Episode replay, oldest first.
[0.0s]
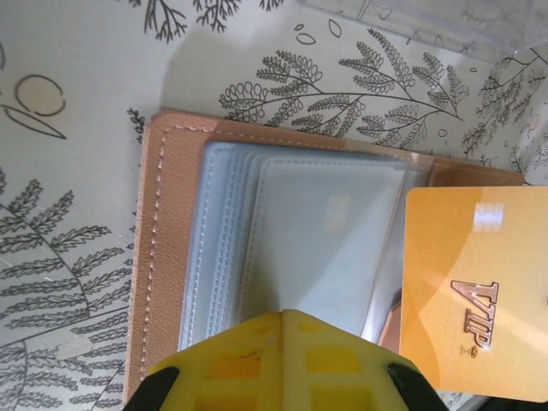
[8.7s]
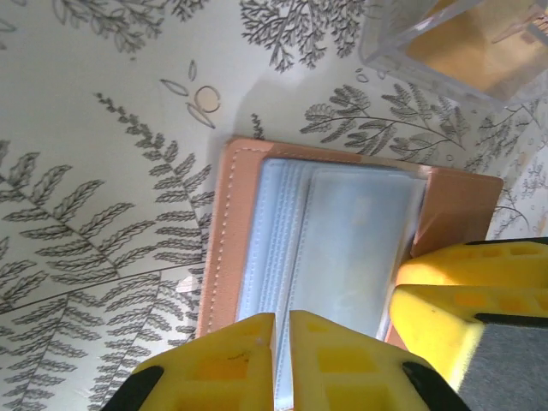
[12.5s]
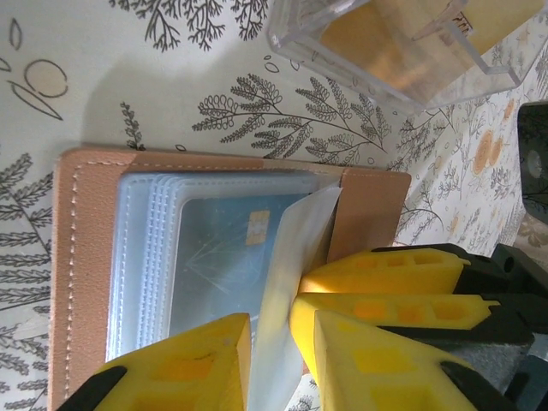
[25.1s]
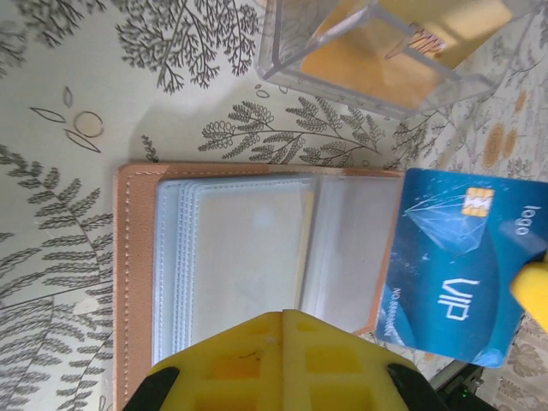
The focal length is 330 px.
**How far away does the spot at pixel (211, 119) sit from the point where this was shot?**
Approximately 118 millimetres.

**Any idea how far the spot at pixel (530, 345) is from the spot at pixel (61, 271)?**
Somewhere around 785 millimetres.

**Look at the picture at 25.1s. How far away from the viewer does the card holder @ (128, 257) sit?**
Depth: 106 millimetres.

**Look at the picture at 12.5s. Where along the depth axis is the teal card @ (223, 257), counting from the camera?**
It's 97 millimetres away.

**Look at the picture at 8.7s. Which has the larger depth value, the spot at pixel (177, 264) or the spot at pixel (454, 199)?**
Farther: the spot at pixel (454, 199)

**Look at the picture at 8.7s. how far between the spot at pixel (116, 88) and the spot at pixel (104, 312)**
They're about 62 millimetres apart.

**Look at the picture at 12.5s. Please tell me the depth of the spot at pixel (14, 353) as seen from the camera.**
Maybe 79 millimetres.

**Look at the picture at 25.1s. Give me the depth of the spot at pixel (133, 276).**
Estimated at 108 millimetres.

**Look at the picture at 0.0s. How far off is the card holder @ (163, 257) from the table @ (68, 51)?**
approx 48 millimetres

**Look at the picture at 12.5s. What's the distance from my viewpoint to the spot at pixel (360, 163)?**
Around 158 millimetres.

